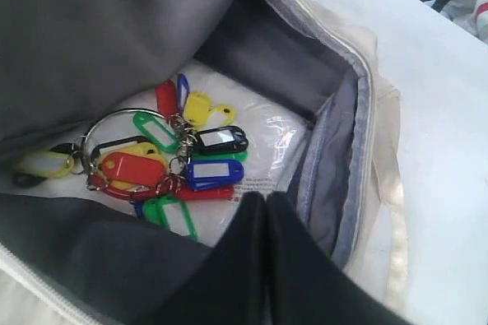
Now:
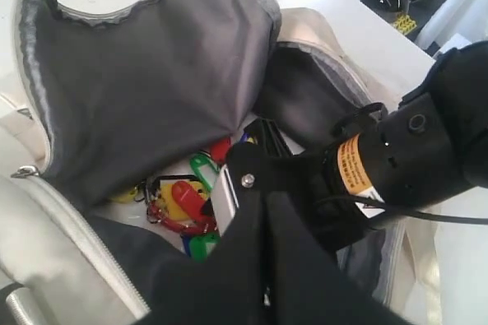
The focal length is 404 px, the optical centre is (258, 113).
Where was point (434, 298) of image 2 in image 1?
[399, 216]
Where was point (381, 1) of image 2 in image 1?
out of view
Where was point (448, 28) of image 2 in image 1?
out of view
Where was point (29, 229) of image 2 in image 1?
out of view
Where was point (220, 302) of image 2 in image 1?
on the gripper
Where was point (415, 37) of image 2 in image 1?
out of view
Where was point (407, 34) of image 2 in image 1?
out of view
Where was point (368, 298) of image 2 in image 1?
on the gripper
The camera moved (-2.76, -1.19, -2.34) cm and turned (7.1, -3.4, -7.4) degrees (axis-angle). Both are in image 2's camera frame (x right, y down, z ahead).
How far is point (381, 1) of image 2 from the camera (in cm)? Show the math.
Same point in image 1: out of view, so can't triangulate
Depth by eye ≈ 156.9 cm
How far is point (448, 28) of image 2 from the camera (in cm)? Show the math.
Same point in image 1: out of view, so can't triangulate
Depth by eye ≈ 209.3 cm
